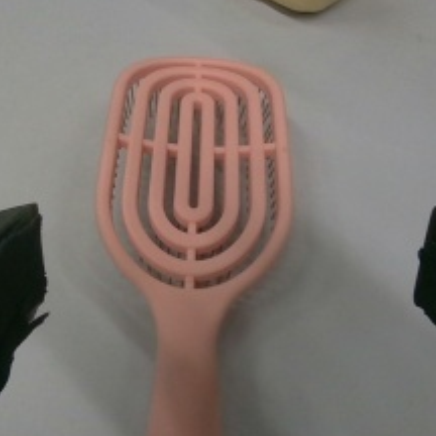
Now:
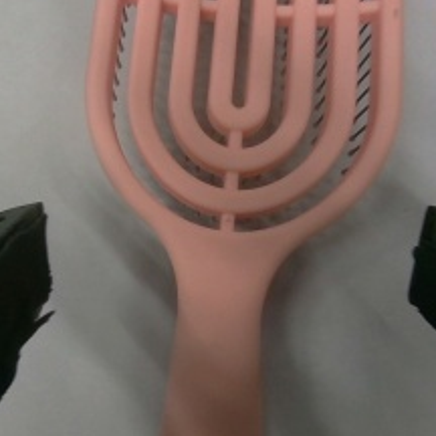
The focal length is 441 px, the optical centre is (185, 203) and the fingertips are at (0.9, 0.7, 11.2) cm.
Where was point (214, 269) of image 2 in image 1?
[181, 314]
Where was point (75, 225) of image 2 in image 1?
[80, 300]
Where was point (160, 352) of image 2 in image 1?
[144, 385]
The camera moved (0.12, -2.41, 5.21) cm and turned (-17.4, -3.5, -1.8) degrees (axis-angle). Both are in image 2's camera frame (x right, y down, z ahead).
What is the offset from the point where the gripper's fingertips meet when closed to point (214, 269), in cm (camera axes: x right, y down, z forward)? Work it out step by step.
In image 1: (181, 314)
Lens distortion: small
Corrected for the turn = (181, 314) rotated by (17.4, 3.5, 1.8) degrees = (207, 178)
Parallax in y = 178 - 269 = -91 px
Pixels from centre = 178 - 203 = -25 px
Depth = (focal length * move down - pixels from centre * move ahead) / parallax = (441 * (-2.41) - (-25) * 5.21) / (-91) = (-1062.81 - (-130.25)) / (-91) = -932.56 / (-91) = 10.2 cm
Right of the camera = (x - centre x) * depth / focal length = (214 - 185) * 10.2 / 441 = 0.7 cm
Down from the camera = (y - centre y) * depth / focal length = (269 - 203) * 10.2 / 441 = 1.5 cm
From the fingertips = (right, down, depth) - fingertips = (0.7, 1.5, 10.2) - (0.9, 0.7, 11.2) = (-0.2, 0.8, -1.0) cm
Would closing now pinch that exact spot? yes
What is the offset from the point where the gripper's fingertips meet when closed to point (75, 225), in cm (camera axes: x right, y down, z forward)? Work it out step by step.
In image 1: (80, 300)
Lens distortion: small
Corrected for the turn = (80, 300) rotated by (17.4, 3.5, 1.8) degrees = (109, 161)
Parallax in y = 161 - 225 = -64 px
Pixels from centre = 161 - 203 = -42 px
Depth = (focal length * move down - pixels from centre * move ahead) / parallax = (441 * (-2.41) - (-42) * 5.21) / (-64) = (-1062.81 - (-218.82)) / (-64) = -843.99 / (-64) = 13.2 cm
Right of the camera = (x - centre x) * depth / focal length = (75 - 185) * 13.2 / 441 = -3.3 cm
Down from the camera = (y - centre y) * depth / focal length = (225 - 203) * 13.2 / 441 = 0.7 cm
From the fingertips = (right, down, depth) - fingertips = (-3.3, 0.7, 13.2) - (0.9, 0.7, 11.2) = (-4.2, 0.0, 2.0) cm
Would closing now pinch that exact spot? no
